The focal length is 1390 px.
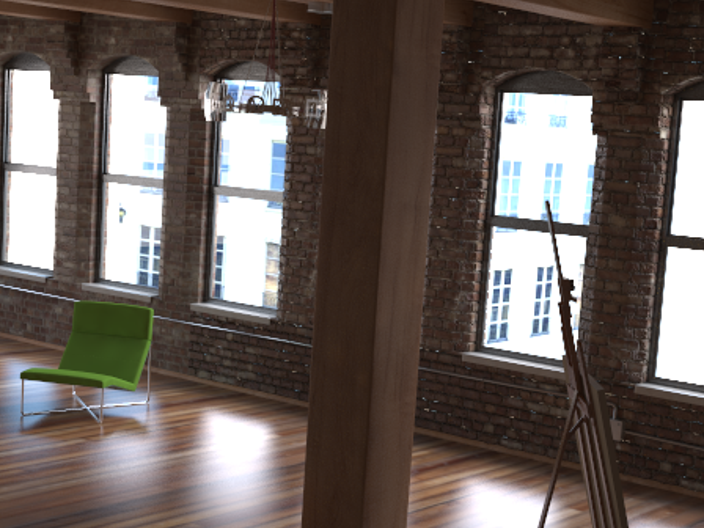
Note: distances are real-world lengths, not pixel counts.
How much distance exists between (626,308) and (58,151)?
621 cm

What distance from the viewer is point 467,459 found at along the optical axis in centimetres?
1005

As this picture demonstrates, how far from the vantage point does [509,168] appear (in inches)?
413

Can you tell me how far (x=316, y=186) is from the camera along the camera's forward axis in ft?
37.6

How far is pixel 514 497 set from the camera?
907 centimetres

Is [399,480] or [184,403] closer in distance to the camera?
[399,480]

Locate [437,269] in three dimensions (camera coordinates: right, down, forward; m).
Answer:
(0.66, 0.05, 10.70)

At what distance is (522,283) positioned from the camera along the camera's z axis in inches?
410

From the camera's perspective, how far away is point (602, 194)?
9784 mm

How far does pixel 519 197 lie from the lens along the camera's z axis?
34.3 feet

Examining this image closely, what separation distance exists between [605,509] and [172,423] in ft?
20.7

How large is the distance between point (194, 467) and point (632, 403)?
307cm

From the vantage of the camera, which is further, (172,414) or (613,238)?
(172,414)

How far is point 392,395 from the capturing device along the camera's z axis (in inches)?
202

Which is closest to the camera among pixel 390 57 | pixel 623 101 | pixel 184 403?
pixel 390 57

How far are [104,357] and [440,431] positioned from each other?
2753 mm

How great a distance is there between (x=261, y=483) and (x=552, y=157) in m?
3.25

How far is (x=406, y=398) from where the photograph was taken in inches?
205

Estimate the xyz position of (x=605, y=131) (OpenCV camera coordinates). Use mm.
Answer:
(1775, -925, 9750)

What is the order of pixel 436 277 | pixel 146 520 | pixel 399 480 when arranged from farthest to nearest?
pixel 436 277
pixel 146 520
pixel 399 480

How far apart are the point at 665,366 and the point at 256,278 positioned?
3.92m

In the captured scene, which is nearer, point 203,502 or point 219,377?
point 203,502

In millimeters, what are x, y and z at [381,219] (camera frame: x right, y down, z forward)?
(104, -158, 4973)
